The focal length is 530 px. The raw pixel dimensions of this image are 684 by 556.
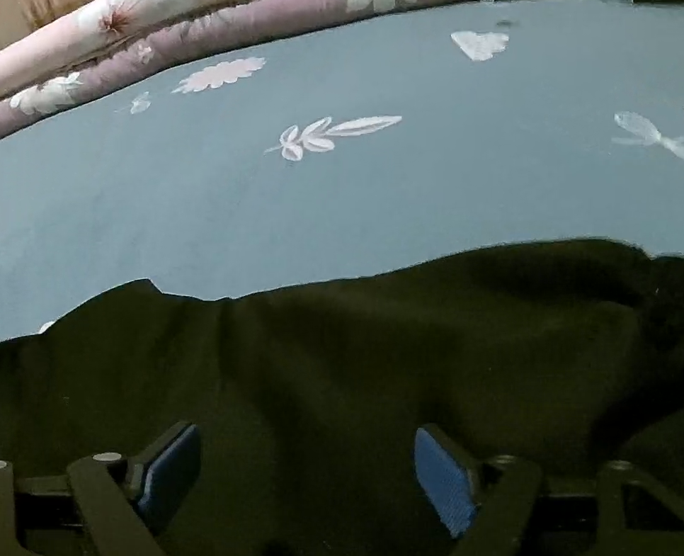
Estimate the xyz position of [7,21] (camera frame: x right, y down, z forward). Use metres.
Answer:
(-1.755, -1.421, 2.196)

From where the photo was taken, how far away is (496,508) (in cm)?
7.6

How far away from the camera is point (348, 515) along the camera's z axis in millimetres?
181

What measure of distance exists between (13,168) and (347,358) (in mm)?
757

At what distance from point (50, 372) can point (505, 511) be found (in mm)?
294

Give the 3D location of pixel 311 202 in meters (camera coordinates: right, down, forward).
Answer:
(-0.021, -0.055, 0.380)

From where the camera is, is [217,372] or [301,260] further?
[301,260]

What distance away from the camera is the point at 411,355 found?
8.45 inches

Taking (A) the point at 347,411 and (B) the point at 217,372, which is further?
(B) the point at 217,372

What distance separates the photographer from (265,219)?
0.38m

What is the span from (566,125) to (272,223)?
0.814 feet

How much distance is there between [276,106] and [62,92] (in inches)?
26.34

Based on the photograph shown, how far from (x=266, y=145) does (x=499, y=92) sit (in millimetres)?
226

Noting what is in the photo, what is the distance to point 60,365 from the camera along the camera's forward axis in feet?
0.94

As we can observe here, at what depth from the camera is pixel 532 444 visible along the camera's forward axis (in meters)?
0.16

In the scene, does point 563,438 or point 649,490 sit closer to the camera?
point 649,490

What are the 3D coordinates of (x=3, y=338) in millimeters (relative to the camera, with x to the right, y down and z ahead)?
(-261, 43, 349)

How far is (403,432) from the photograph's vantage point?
0.19 meters

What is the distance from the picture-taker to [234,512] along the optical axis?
7.58 inches

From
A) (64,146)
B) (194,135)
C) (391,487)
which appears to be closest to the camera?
(391,487)

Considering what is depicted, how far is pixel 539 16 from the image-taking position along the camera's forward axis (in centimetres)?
67.5

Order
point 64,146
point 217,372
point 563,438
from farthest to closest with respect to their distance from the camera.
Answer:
point 64,146 → point 217,372 → point 563,438

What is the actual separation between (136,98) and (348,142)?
540mm
